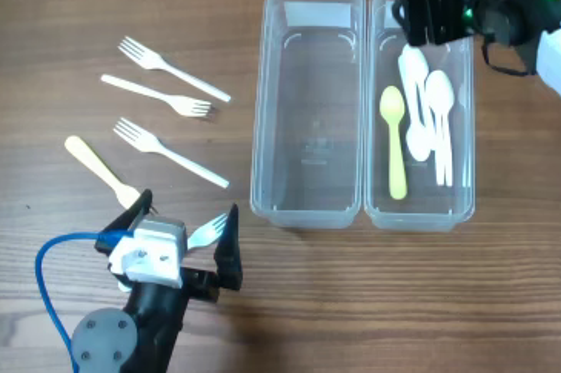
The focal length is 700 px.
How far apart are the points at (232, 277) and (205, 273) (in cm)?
3.4
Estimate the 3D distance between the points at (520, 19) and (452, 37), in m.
0.164
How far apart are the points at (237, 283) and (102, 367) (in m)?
0.179
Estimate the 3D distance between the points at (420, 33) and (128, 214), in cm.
36.4
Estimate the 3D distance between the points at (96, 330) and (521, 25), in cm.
44.4
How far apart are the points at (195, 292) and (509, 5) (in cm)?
41.5
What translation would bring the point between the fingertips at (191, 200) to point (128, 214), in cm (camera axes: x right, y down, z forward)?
-5.8, 1.4, -3.1
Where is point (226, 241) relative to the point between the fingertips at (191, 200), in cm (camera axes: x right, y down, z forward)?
4.8, 4.1, -4.9
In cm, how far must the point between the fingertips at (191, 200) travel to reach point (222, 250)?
8.9
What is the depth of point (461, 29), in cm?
74.8
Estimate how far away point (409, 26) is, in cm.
75.0
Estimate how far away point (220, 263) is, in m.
0.706
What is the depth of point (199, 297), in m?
0.733
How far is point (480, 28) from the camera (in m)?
0.707
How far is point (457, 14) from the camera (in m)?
0.727
